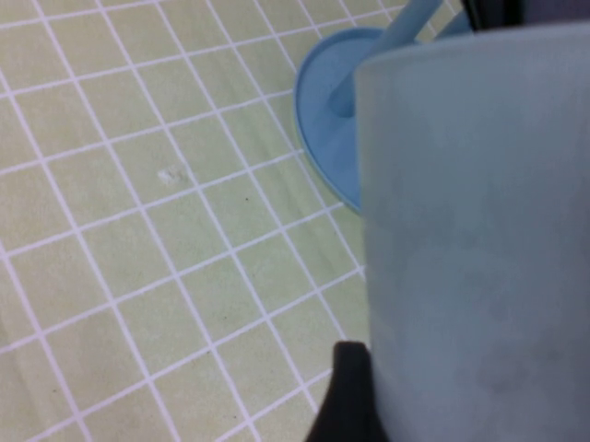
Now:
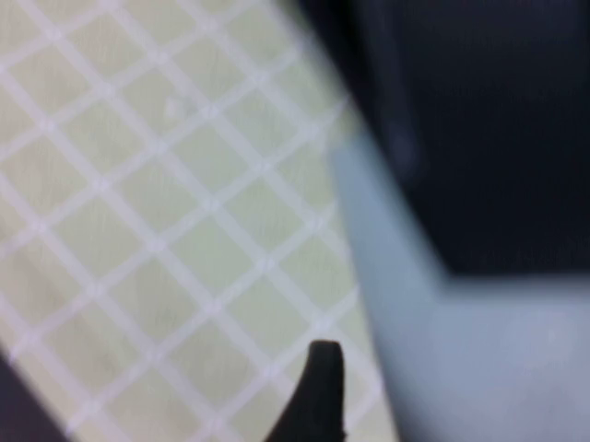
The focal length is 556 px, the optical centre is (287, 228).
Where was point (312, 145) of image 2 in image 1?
[280, 247]
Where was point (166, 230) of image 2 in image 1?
[126, 291]
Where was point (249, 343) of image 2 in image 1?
[177, 422]
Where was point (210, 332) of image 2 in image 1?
[142, 402]
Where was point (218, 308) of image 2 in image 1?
[155, 380]
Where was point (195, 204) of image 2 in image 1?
[160, 273]
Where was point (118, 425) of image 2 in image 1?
out of view
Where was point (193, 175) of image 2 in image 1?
[165, 246]
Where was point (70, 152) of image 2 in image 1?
[55, 194]
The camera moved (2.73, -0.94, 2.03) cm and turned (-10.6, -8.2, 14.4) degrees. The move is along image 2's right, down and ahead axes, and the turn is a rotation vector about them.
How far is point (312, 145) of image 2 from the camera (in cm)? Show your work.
Match in image 1: (280, 247)
Lens distortion: small
Corrected for the turn = (280, 247) rotated by (10.6, 8.2, -14.4) degrees = (352, 135)
Parallax in x = 352 - 312 = 40 px
Pixels from centre = 352 - 287 = 65 px
Depth = (focal length * move right - pixels from centre * move ahead) / parallax = (556 * 2.73 - 65 * 2.03) / 40 = (1517.88 - 131.95) / 40 = 1385.93 / 40 = 34.6 cm
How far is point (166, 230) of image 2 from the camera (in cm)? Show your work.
Match in image 1: (126, 291)
Lens distortion: small
Corrected for the turn = (126, 291) rotated by (10.6, 8.2, -14.4) degrees = (217, 215)
Parallax in x = 217 - 166 = 51 px
Pixels from centre = 217 - 287 = -70 px
Depth = (focal length * move right - pixels from centre * move ahead) / parallax = (556 * 2.73 - (-70) * 2.03) / 51 = (1517.88 - (-142.1)) / 51 = 1659.98 / 51 = 32.5 cm
